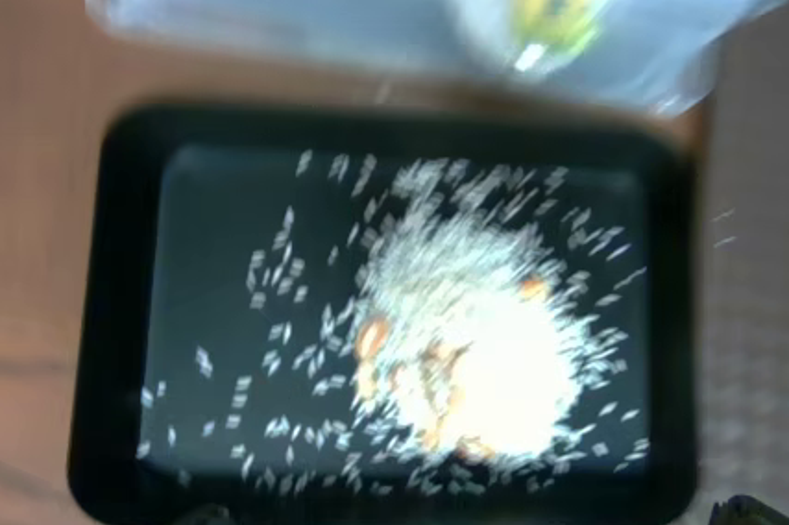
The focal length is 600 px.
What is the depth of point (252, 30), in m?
0.308
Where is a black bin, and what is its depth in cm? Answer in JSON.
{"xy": [117, 318], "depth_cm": 27.1}
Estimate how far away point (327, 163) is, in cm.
30.7
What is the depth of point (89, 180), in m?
0.297
